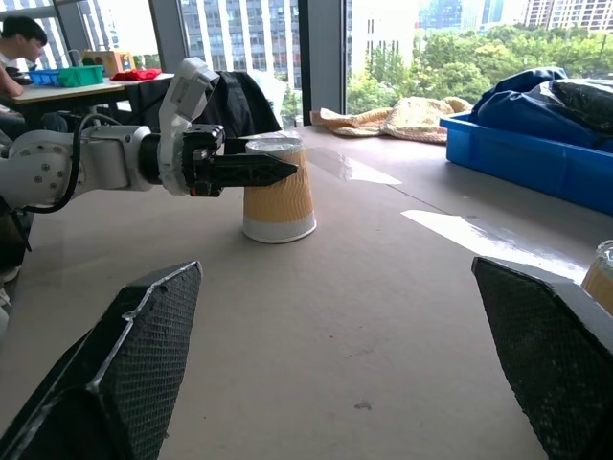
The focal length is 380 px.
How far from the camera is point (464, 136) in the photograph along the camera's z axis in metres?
0.478

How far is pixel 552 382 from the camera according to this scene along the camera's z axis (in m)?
0.068

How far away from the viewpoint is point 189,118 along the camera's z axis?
1.071ft

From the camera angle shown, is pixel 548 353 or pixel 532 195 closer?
pixel 548 353

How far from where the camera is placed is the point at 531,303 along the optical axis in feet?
0.248

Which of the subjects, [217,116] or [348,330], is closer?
[348,330]

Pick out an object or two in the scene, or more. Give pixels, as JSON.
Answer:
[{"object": "person", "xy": [24, 43]}]

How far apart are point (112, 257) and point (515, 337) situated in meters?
0.334

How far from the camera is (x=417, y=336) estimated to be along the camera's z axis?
0.237m

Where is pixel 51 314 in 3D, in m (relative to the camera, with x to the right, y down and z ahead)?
(-0.185, 0.063, 0.278)

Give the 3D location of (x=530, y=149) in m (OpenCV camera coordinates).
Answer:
(0.250, -0.088, 0.407)

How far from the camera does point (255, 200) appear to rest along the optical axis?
34.9cm

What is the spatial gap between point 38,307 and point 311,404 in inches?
8.85

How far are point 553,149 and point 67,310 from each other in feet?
1.537

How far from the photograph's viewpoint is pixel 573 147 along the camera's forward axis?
37.0cm

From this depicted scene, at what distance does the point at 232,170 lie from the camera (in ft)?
1.075

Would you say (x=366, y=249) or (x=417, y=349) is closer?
(x=417, y=349)

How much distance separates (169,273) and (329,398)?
0.151 m
